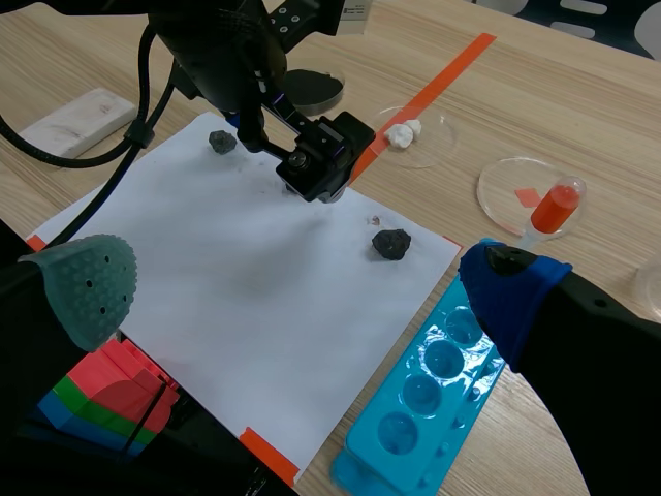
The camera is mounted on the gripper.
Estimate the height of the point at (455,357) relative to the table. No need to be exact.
~25 mm
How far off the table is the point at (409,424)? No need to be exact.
~26 mm
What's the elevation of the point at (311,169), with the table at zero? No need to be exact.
~100 mm
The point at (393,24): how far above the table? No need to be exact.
~0 mm
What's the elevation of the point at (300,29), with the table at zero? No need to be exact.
~149 mm
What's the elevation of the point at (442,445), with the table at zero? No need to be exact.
~20 mm
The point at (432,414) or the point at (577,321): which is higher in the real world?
The point at (577,321)
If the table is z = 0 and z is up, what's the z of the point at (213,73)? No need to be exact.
~151 mm
